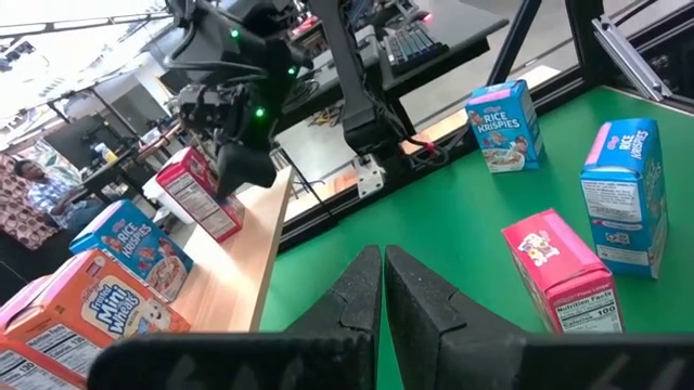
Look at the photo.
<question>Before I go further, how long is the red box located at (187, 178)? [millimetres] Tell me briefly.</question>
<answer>Roughly 127 mm.</answer>
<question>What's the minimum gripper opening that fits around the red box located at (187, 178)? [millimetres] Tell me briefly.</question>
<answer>About 56 mm across.</answer>
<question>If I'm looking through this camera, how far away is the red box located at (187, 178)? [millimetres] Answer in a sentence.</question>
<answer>It's about 442 mm away.</answer>
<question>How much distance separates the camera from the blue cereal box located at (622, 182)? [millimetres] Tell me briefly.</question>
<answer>Roughly 261 mm.</answer>
